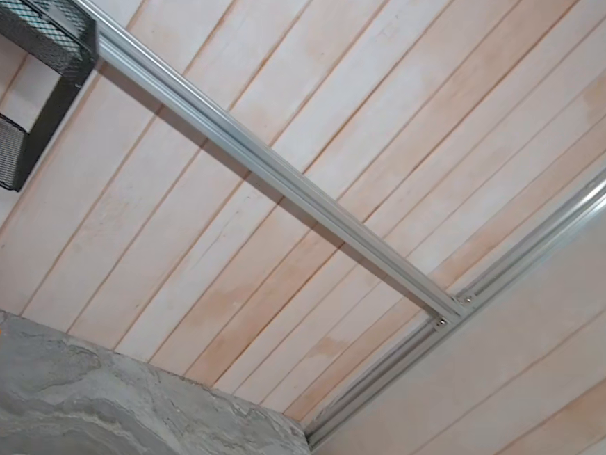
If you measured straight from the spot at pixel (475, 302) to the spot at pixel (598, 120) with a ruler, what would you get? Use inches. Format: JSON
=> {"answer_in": 12.7}
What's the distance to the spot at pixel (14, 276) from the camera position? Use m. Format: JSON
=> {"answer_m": 0.565}
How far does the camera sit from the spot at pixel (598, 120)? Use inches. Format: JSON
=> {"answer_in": 30.9}
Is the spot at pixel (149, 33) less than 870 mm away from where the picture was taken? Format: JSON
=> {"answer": true}
